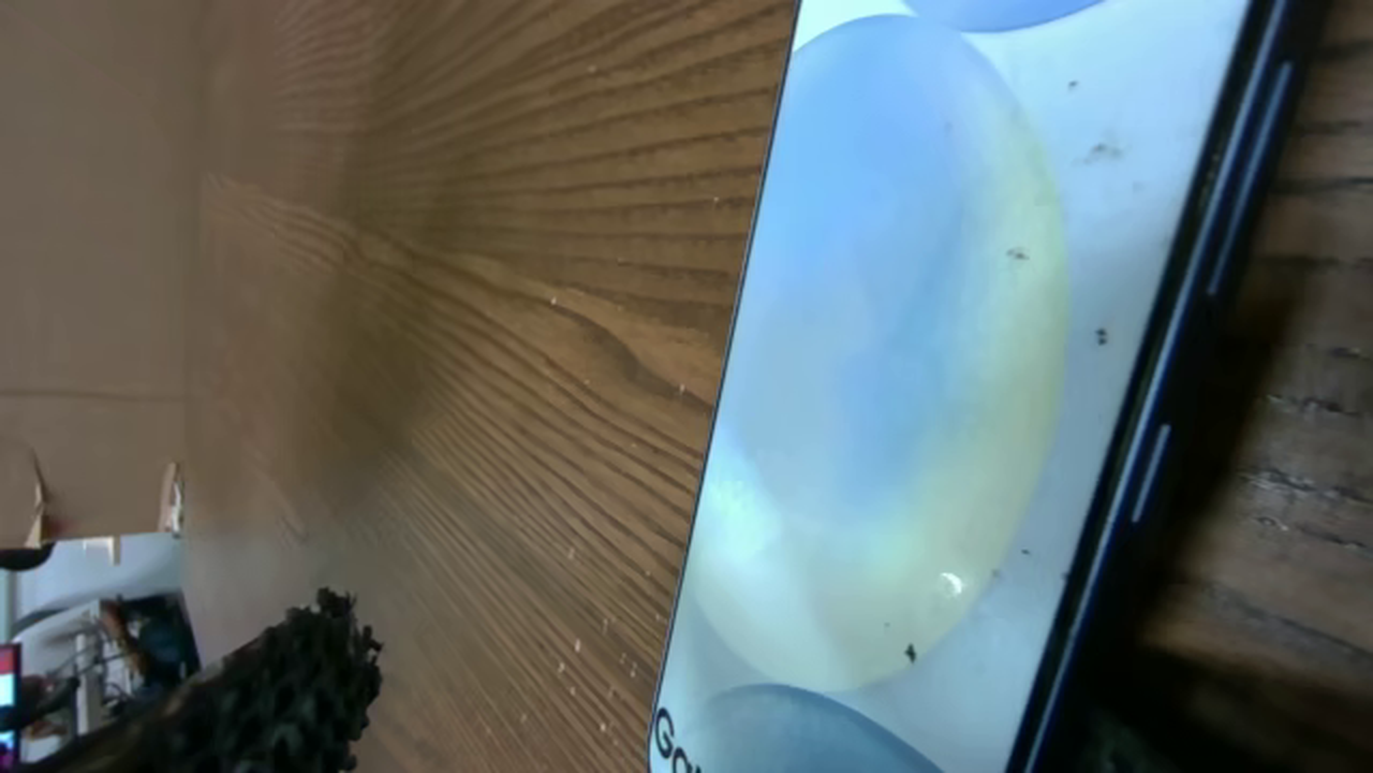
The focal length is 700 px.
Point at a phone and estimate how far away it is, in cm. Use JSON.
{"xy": [1022, 151], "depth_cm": 8.6}
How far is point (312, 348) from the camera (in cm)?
35.2
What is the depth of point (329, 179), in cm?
33.6
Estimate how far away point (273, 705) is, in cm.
7.2
